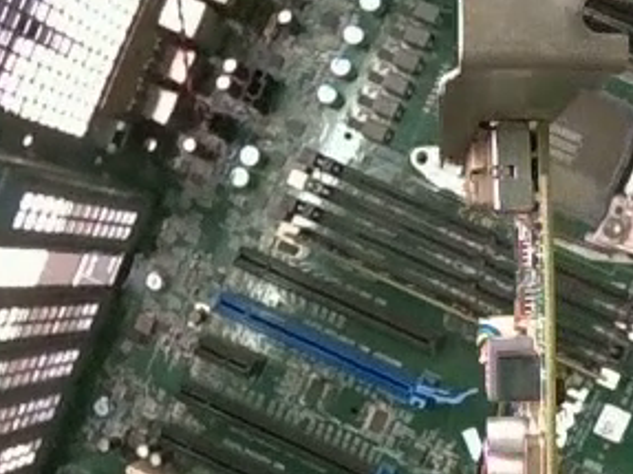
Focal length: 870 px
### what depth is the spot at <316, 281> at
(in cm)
Maybe 36.1 cm.

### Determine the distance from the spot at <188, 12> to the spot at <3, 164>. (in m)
The distance is about 0.109 m.

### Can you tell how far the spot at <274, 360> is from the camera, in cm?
I'd say 36.8 cm.

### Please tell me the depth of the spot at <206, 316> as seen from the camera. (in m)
I'd estimate 0.376 m.

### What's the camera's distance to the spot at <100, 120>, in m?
Close to 0.356 m.

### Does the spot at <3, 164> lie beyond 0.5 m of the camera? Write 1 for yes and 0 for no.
0

